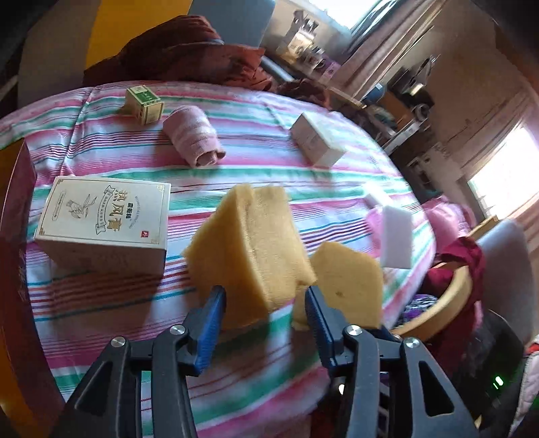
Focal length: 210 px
Which object, the white carton located at (96, 224) or the pink towel located at (188, 128), has more distance to the camera?
=> the pink towel
Can you tell whether the yellow sponge located at (249, 250) is broader than 0.1 meters? (Y/N)
=> N
What's the spatial distance between the yellow sponge located at (249, 250) and the pink towel located at (188, 128)? Measure in m.
=> 0.163 meters
Would you say the white foam block located at (397, 224) or the yellow sponge located at (249, 250) is farther from the camera?
=> the white foam block
